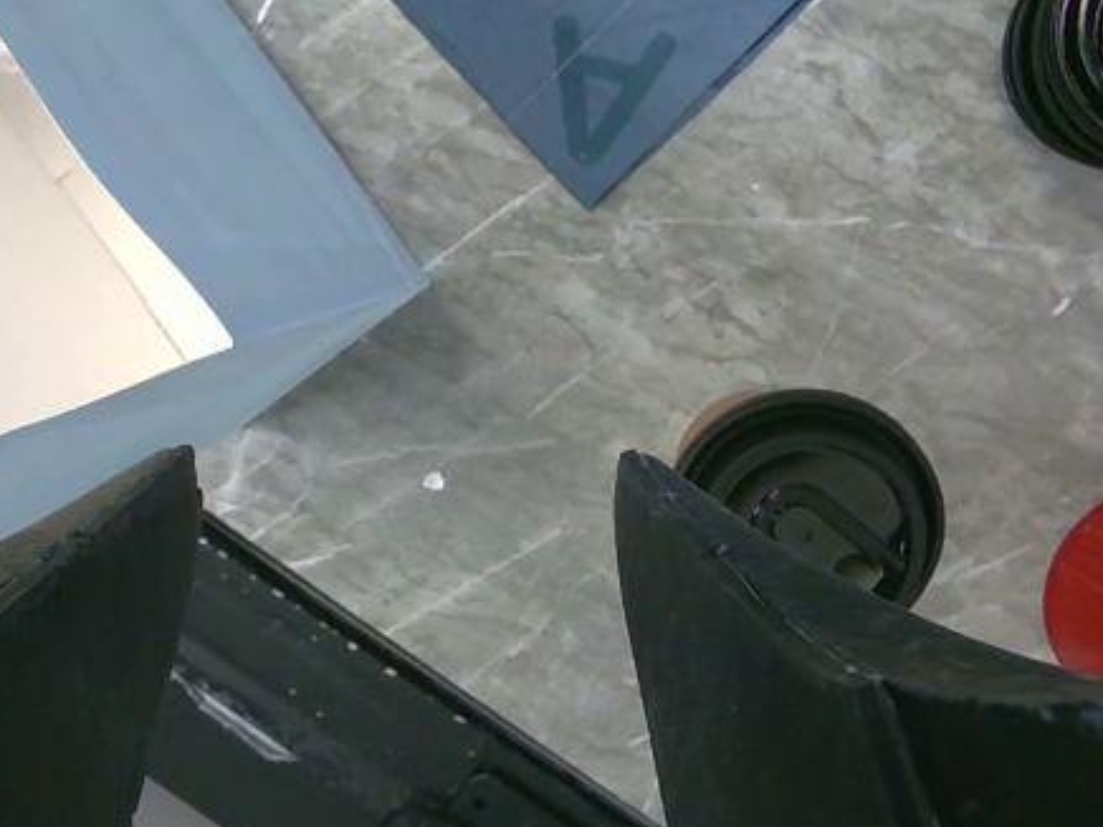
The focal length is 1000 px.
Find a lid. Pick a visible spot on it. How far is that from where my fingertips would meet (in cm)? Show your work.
Where the fingertips would meet: pixel (400, 477), depth ~ 14.9 cm
Lid: pixel (813, 466), depth ~ 31.3 cm
Forward = object depth - fingertip depth = 31.3 - 14.9 = 16.4 cm
Right of the fingertips ~ 12.4 cm
Down from the fingertips ~ 1.7 cm
Distance = sqrt(forward**2 + right**2 + down**2) = sqrt(16.4**2 + 12.4**2 + 1.7**2) = 20.6 cm
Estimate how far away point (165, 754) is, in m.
0.466
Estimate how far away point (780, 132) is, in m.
0.398
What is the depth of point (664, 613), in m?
0.116
